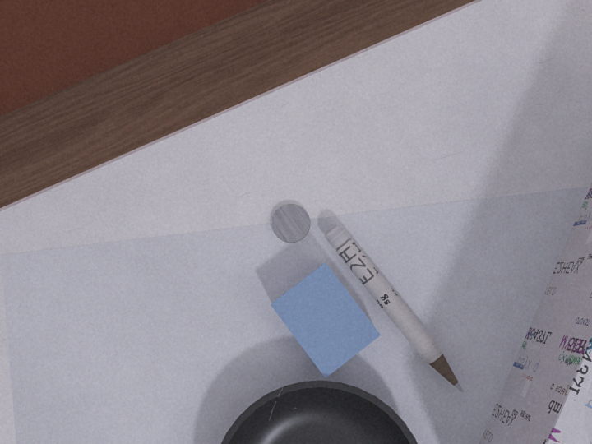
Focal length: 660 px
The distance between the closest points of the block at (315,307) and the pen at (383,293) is 7 mm.
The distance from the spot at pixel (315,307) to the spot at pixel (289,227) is 40 mm.
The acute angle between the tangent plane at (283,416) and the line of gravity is 56°.
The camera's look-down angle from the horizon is 85°.
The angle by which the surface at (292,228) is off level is 0°.
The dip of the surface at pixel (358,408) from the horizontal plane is 44°.
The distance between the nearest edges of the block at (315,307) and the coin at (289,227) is 15 mm.
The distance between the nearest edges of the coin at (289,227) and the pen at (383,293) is 7 mm.
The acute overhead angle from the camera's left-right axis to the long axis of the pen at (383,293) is 51°.
